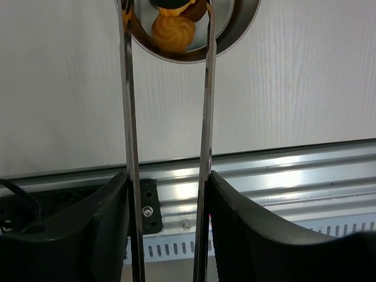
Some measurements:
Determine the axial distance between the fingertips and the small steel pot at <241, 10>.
17.2 cm
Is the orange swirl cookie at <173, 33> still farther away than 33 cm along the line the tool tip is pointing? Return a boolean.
false
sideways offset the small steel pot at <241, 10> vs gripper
right: 6.7 cm
